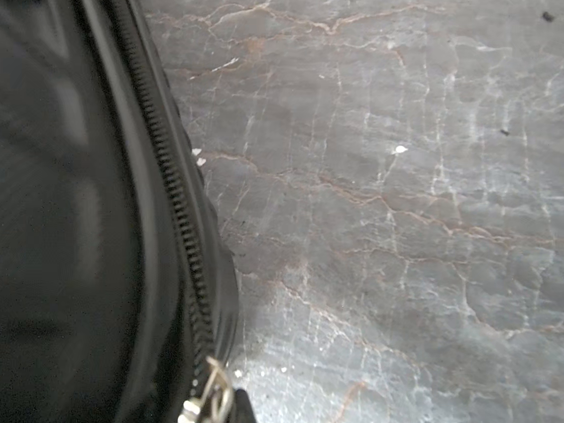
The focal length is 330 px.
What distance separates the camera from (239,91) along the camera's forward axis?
20.1 centimetres

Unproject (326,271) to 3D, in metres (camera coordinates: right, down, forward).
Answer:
(0.020, 0.027, 0.167)

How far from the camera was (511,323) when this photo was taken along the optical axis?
0.505 feet

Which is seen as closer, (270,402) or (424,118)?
(270,402)

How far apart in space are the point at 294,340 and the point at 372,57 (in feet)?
0.484

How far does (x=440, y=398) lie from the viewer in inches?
5.85

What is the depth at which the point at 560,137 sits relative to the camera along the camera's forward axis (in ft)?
0.565

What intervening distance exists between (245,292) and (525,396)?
11.9cm

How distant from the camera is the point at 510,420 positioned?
0.474 feet

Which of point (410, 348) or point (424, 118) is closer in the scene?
point (410, 348)

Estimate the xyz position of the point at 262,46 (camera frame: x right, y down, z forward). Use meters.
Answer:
(-0.014, -0.095, 0.207)

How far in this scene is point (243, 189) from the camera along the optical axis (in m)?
0.184

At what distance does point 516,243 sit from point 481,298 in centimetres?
2.8

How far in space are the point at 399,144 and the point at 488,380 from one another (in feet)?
0.339

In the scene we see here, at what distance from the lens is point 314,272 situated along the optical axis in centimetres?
16.8

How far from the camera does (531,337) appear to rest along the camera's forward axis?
0.152 metres
